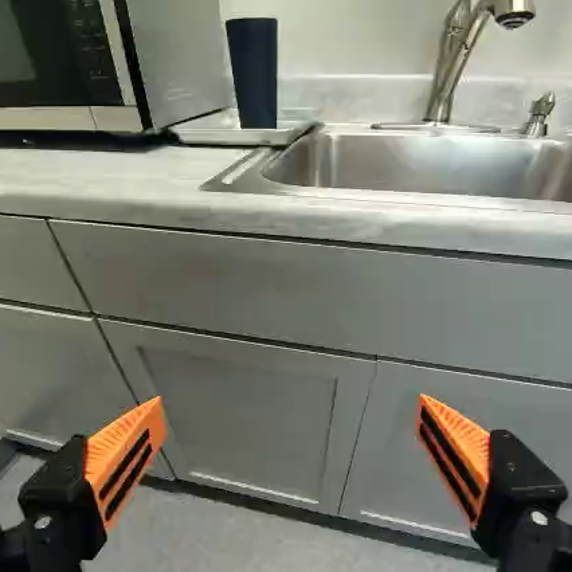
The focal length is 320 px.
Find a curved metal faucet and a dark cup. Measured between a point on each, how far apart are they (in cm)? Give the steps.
Curved metal faucet: at (467, 31), depth ≈ 56.6 cm
Dark cup: at (253, 38), depth ≈ 51.5 cm
Difference across the image ≈ 38.9 cm
Depth difference = 56.6 − 51.5 = 5.1 cm
Distance = √(difference across the image² + depth difference²) = √(38.9² + 5.1²) = 39.2 cm
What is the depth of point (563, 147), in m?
0.60
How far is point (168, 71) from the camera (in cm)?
53.6
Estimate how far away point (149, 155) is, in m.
0.52
